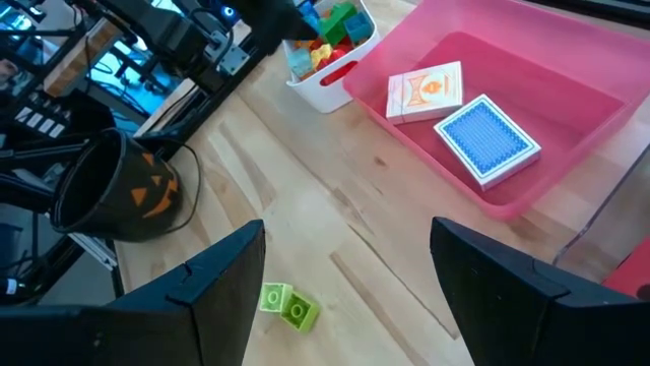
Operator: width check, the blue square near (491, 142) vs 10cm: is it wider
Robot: no
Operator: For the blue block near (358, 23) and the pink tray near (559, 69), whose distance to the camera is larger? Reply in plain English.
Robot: That's the blue block.
